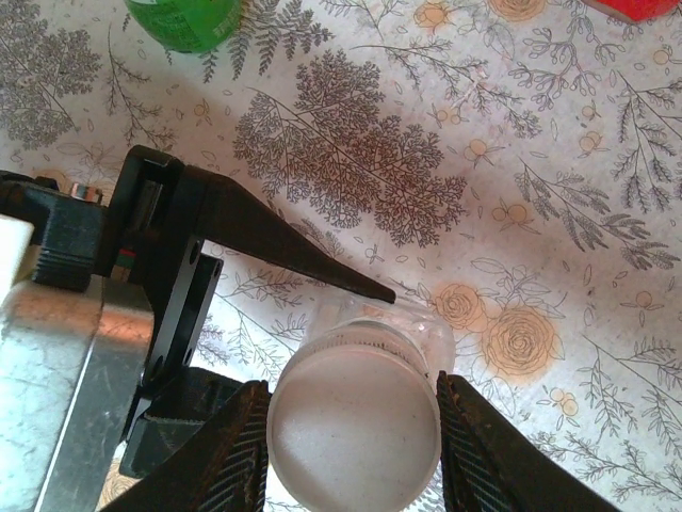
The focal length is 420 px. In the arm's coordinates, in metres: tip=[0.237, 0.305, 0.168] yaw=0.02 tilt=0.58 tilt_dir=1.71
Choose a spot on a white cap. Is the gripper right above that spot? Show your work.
White cap: pixel (352, 405)
Spot straight below the gripper: (351, 398)
Gap right in the image ≈ 0.001 m
Gap up in the image ≈ 0.001 m
Image right, in the arm's axes = (cos(yaw), sin(yaw)) = (cos(0.02), sin(0.02)) = (1.000, 0.020)
Image up, in the arm's axes = (-sin(yaw), cos(yaw)) = (-0.020, 1.000)
Move = gap right × image right + gap up × image up = 0.001 × (1.000, 0.020) + 0.001 × (-0.020, 1.000) = (0.001, 0.001) m
Target = tip + move = (0.237, 0.305) + (0.001, 0.001) = (0.238, 0.306) m
Length of the move = √(0.001² + 0.001²) = 0.001 m
Lined up (within 0.02 m)? 0.001 < 0.02, so yes
